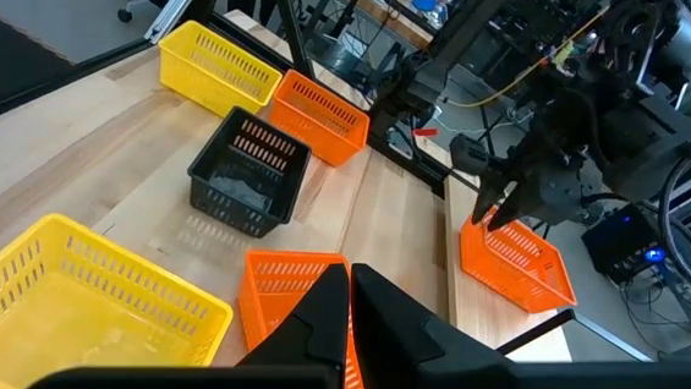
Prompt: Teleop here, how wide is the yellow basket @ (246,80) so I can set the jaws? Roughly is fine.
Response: 6 inches

